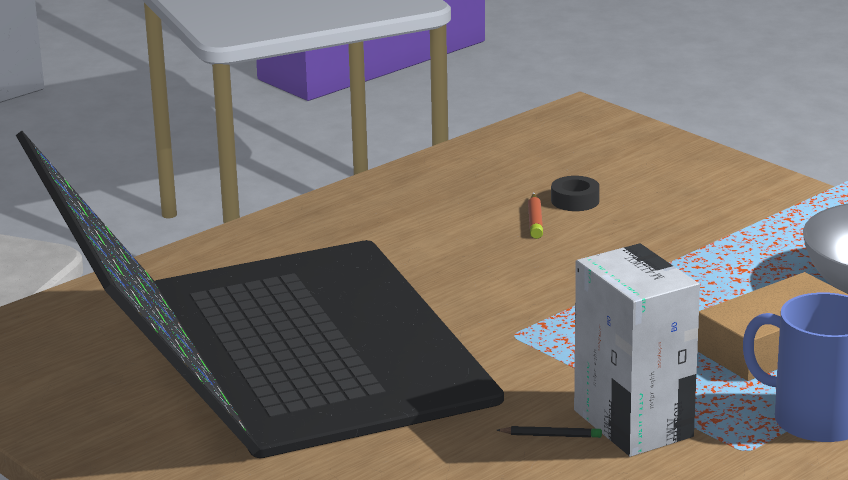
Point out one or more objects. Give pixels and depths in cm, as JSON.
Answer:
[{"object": "laptop", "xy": [289, 336], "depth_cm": 203.1}, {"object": "mug", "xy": [808, 365], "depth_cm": 183.3}]

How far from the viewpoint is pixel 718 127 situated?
418.2cm

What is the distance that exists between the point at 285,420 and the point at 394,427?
0.098 metres

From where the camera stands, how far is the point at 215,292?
83.39 inches

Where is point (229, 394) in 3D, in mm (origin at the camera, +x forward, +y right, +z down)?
(1935, -179, 142)

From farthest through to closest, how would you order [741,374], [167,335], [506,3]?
[506,3]
[741,374]
[167,335]

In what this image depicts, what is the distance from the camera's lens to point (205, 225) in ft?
12.550

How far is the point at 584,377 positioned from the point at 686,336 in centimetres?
11.3

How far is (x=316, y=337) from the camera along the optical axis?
2.028 metres

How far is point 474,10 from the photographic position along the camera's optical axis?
459.0 centimetres

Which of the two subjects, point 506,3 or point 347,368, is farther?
point 506,3

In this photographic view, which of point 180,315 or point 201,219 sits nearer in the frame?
point 180,315

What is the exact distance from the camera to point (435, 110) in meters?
3.554

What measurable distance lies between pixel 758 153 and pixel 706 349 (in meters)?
2.115

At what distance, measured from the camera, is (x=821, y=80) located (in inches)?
173.04

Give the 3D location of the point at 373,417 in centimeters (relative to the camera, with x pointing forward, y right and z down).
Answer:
(189.2, -4.5, 15.9)

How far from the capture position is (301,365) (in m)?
1.981

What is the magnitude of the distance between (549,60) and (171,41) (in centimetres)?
84.9
